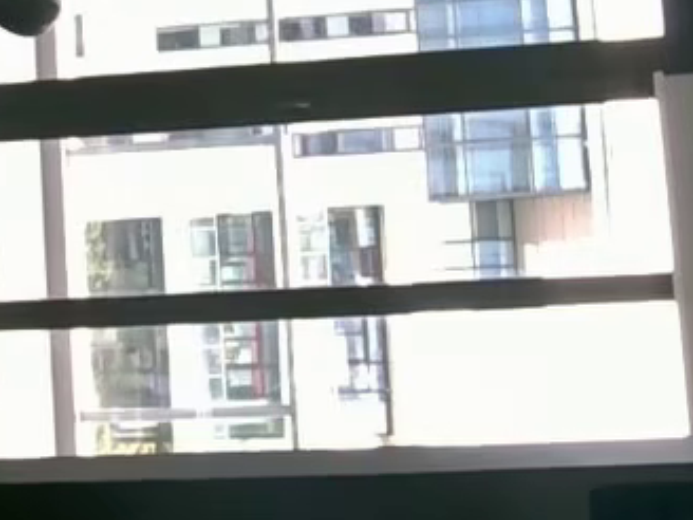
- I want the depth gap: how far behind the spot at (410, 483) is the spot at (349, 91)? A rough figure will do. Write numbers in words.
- One hundred fifty-six centimetres.
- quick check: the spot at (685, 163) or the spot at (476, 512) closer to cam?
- The spot at (476, 512).
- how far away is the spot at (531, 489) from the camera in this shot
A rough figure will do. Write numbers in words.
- Thirty-six centimetres.
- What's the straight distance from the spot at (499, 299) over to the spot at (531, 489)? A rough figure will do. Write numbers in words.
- One hundred sixty-two centimetres.
